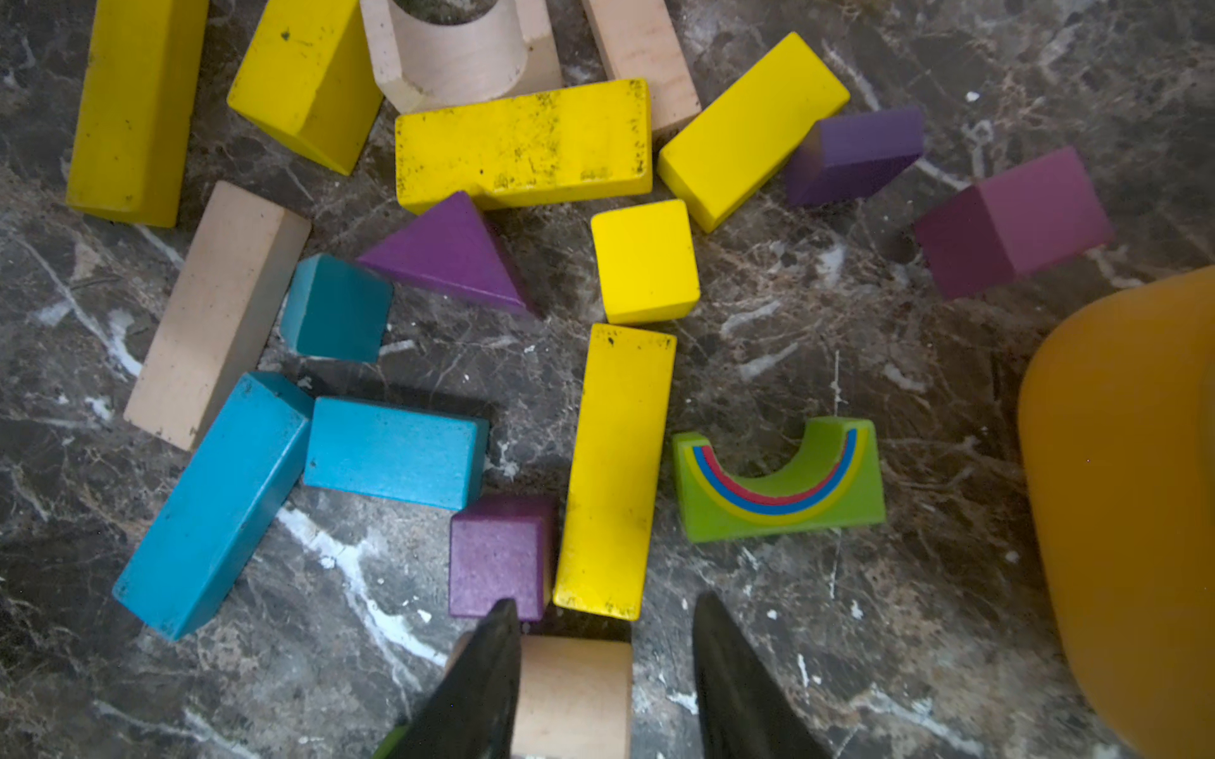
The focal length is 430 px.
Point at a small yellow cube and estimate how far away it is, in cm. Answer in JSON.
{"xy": [644, 262], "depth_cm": 13.1}
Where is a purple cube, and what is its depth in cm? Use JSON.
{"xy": [498, 556], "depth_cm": 13.0}
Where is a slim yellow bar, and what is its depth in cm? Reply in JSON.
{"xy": [614, 468], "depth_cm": 14.3}
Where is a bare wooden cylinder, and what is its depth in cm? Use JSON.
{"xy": [573, 696], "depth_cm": 13.0}
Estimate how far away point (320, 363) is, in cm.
16.6
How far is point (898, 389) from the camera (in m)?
0.154
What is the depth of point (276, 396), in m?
0.150
